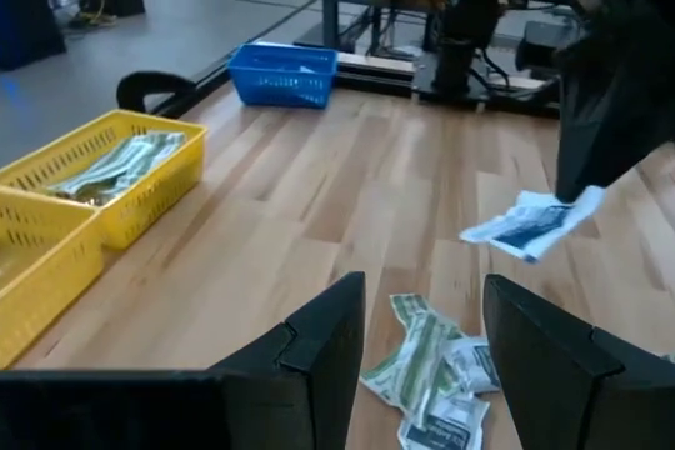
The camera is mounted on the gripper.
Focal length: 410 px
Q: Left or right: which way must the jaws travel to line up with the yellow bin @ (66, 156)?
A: left
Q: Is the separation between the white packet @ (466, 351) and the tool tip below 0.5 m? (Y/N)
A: Y
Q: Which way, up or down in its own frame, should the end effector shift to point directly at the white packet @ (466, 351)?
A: down
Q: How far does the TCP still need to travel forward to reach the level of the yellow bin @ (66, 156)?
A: roughly 28.6 cm
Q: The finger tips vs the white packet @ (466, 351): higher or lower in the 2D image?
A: higher
